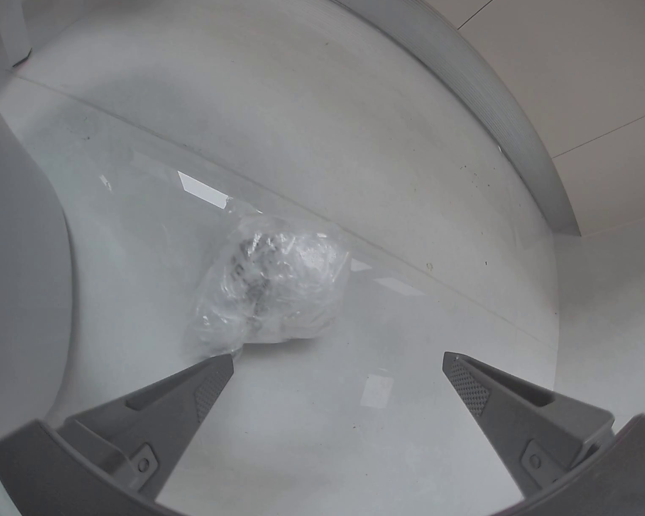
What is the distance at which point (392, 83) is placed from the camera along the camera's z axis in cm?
26.1

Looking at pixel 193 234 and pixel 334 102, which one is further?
pixel 334 102

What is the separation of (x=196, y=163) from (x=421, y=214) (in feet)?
0.689

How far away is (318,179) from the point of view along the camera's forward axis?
6.60 inches

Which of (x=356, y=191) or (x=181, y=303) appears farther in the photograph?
(x=356, y=191)

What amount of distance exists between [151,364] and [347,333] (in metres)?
0.128

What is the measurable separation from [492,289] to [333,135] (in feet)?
0.980

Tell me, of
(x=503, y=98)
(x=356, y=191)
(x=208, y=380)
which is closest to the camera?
(x=208, y=380)

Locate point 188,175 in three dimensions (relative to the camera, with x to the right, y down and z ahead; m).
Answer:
(-0.089, -0.053, 0.125)

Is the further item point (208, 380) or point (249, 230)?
point (249, 230)

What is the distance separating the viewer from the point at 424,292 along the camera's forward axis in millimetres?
195

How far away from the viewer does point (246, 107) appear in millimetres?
152

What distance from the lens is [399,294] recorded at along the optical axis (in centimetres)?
18.1

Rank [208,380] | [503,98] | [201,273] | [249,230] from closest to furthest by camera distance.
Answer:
1. [208,380]
2. [249,230]
3. [201,273]
4. [503,98]

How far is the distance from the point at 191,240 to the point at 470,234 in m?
0.312

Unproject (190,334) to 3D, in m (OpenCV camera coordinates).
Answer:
(-0.075, 0.044, 0.111)

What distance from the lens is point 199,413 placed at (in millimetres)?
65

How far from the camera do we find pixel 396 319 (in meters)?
0.175

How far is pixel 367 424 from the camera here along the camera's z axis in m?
0.145

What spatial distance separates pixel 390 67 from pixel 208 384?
44.2 cm

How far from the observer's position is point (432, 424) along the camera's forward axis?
0.174 meters

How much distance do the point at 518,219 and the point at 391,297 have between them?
46.5 cm

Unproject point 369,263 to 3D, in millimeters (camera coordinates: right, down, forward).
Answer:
(37, 5, 173)
